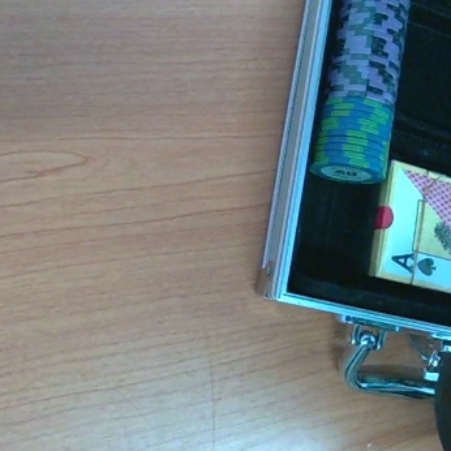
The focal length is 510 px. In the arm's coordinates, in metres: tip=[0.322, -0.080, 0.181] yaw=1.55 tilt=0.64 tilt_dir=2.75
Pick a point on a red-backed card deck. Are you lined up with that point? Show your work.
Red-backed card deck: pixel (449, 235)
Where the gripper would land if it went straight down: (117, 316)
Offset right in the picture ≈ 0.177 m
Offset up in the picture ≈ 0.042 m
Picture right, in the arm's axes = (cos(yaw), sin(yaw)) = (cos(1.55), sin(1.55)) = (0.021, 1.000)
Picture up, in the arm's axes = (-sin(yaw), cos(yaw)) = (-1.000, 0.021)
Move = offset right × picture right + offset up × picture up = 0.177 × (0.021, 1.000) + 0.042 × (-1.000, 0.021) = (-0.038, 0.178) m
New position = tip + move = (0.322, -0.080) + (-0.038, 0.178) = (0.284, 0.098) m
Length of the move = √((-0.038)² + 0.178²) = 0.182 m
Lined up (within 0.02 m)? 0.182 ≥ 0.02, so no
